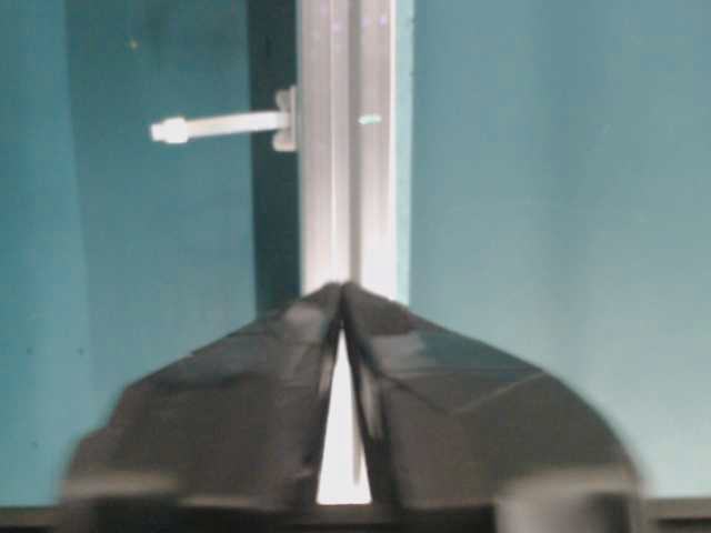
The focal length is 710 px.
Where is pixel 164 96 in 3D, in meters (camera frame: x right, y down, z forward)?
(-0.070, -0.065, 0.276)

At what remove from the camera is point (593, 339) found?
0.29 meters

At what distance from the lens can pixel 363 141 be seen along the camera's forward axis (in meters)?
0.22

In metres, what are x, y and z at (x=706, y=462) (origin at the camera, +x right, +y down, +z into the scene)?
(0.154, 0.085, 0.297)

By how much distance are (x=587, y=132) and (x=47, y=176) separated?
214 mm

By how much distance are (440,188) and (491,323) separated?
2.35 inches

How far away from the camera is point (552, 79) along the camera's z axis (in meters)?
0.27

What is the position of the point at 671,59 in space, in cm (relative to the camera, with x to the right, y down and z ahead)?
(12.6, -7.8, 27.0)

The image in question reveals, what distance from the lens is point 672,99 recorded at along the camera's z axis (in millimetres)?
273

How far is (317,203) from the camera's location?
221 mm

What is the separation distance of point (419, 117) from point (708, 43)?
0.11 m

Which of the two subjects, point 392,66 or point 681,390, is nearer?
point 392,66

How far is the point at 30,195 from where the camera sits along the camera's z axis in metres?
0.28

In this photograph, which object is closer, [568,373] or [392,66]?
[392,66]

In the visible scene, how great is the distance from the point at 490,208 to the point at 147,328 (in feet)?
0.48

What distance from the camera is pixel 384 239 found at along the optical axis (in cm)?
22.2

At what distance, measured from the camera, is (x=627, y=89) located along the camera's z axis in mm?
273

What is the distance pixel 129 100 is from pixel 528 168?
0.521ft

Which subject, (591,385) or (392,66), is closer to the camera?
(392,66)

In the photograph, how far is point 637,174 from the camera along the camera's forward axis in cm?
27.8

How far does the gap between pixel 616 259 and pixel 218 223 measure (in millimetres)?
160
